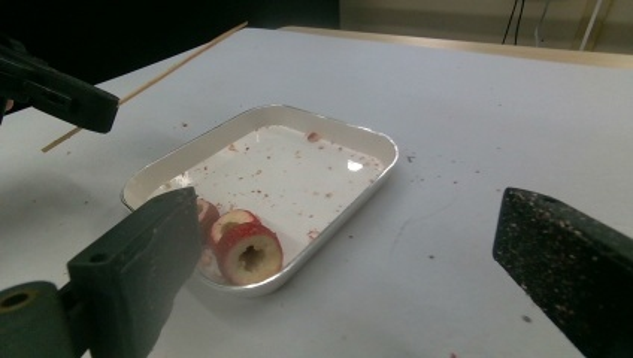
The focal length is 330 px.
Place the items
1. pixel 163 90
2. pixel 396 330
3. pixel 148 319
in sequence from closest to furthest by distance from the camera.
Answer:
pixel 148 319 → pixel 396 330 → pixel 163 90

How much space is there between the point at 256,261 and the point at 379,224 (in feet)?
0.24

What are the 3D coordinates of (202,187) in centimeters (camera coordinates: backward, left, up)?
(-23.5, 8.2, -0.6)

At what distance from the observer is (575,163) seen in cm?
20.6

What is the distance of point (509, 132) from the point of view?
243mm

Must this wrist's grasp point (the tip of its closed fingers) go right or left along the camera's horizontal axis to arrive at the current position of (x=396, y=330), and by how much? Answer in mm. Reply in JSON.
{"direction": "right", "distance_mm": 26}

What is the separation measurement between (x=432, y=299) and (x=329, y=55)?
0.36 meters

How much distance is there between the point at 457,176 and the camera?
212mm

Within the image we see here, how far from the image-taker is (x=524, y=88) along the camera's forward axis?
0.29 metres

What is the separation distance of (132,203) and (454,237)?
0.664 feet

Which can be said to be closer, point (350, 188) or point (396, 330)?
point (396, 330)

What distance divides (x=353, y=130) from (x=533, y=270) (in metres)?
0.18

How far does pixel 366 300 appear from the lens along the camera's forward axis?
153 millimetres

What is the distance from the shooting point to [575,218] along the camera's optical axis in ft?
0.22

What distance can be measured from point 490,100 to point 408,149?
10.3 centimetres

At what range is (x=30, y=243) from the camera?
0.704ft

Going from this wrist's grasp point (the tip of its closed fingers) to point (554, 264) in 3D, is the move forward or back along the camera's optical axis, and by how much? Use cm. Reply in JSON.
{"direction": "back", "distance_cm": 4.4}

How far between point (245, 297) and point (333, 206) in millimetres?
74

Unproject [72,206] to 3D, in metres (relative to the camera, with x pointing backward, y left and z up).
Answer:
(-0.241, 0.182, -0.021)

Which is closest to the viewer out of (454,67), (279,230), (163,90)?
(279,230)

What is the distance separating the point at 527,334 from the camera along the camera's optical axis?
5.14 inches

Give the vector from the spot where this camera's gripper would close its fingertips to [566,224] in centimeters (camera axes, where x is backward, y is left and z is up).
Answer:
(4.7, -4.2, -0.3)

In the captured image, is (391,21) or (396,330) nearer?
(396,330)

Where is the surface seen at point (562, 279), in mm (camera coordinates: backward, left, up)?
(-67, -51, -21)

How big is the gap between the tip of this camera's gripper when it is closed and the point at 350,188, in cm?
10.0

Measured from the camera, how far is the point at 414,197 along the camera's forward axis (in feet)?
0.66
